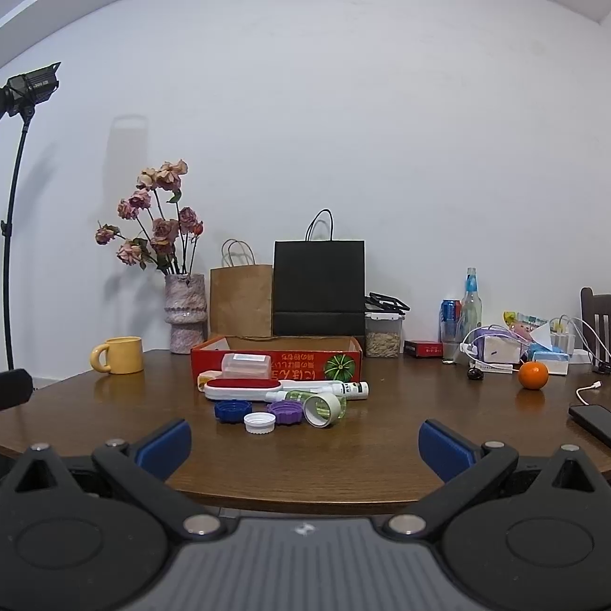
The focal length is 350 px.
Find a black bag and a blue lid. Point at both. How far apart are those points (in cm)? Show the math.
Black bag: at (318, 289), depth: about 95.1 cm
Blue lid: at (233, 410), depth: about 46.5 cm
Offset in the image plane: about 26.8 cm
Depth offset = 95.1 - 46.5 = 48.6 cm
Total distance = sqrt(offset in the image plane^2 + depth offset^2) = sqrt(26.8^2 + 48.6^2) = 55.5 cm
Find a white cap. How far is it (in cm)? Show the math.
Pixel: (260, 422)
Edges: (244, 423), (275, 423)
Apparent size = 275 - 244 = 31 px
Actual size: about 4.0 cm
Depth = focal length * actual size / apparent size = 350 * 4.0 / 31 = 45.2 cm
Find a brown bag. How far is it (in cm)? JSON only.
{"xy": [241, 301], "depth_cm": 102.1}
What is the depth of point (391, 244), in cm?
101.9
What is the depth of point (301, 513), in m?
0.284
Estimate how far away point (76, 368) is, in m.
1.185
